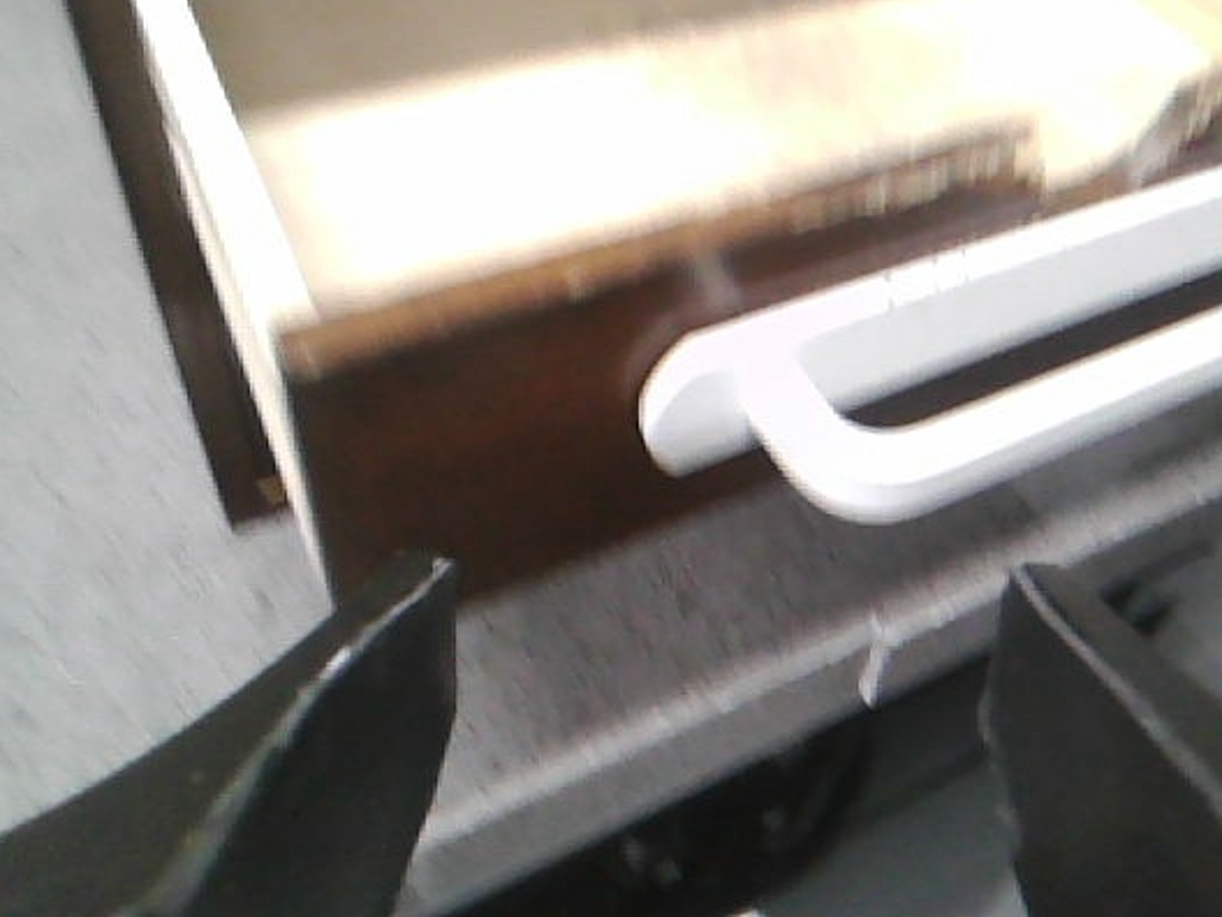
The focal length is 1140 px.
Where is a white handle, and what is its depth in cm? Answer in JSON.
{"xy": [771, 378], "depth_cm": 19.9}
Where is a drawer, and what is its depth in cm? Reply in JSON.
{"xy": [494, 105], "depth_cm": 32.1}
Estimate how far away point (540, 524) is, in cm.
20.7
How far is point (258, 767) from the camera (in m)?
0.073
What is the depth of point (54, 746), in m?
0.299
